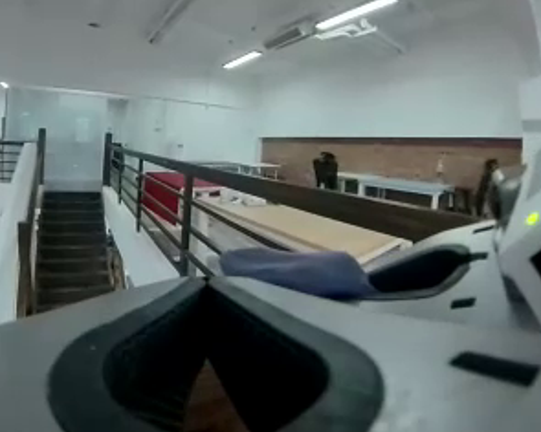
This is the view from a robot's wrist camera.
What's the range from the camera to the surface at (10, 116) (feet)? No need to be exact.

About 16 ft from the camera.

Give the 3D distance separating the surface at (8, 233) and the surface at (63, 271). (Unit: feet) No need to be exact.

5 ft

the surface at (8, 233) or the surface at (358, 169) nearer to camera

The surface at (8, 233) sits closer.

